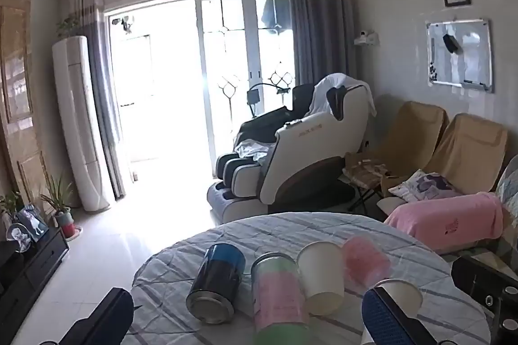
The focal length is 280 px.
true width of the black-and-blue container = 0.057 m.
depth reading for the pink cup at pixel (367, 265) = 0.371 m.
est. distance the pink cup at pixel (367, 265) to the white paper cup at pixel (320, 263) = 0.080 m.
